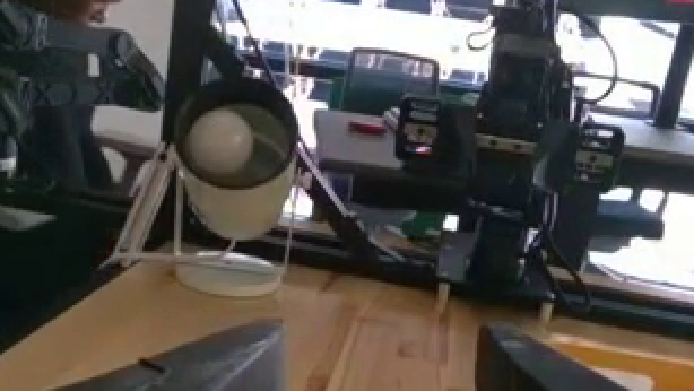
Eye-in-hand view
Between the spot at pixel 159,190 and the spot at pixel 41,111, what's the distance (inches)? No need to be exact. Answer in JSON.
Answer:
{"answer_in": 9}
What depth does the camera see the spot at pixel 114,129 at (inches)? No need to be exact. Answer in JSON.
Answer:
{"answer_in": 34}
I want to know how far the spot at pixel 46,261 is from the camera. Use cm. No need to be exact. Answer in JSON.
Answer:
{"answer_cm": 83}
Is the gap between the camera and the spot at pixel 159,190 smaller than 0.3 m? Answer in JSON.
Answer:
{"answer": false}
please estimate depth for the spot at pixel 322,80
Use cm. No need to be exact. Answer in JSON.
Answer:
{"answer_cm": 357}
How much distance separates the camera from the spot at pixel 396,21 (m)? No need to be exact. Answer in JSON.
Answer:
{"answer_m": 3.50}
